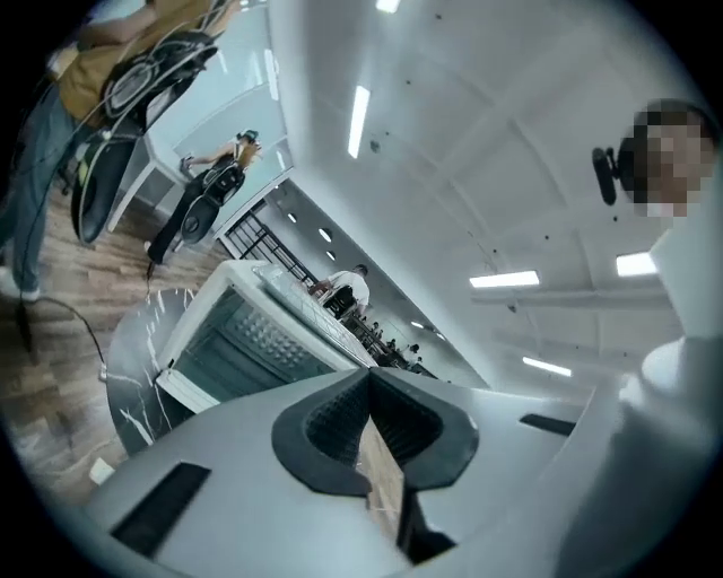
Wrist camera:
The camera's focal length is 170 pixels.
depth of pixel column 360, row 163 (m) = 3.15
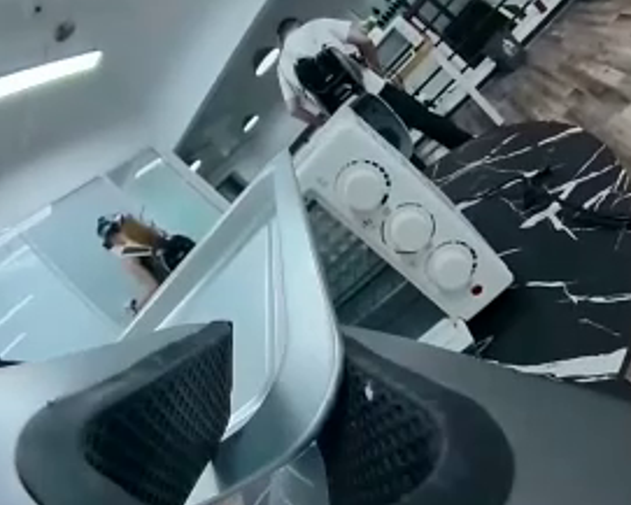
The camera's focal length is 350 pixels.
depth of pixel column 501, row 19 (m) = 2.69
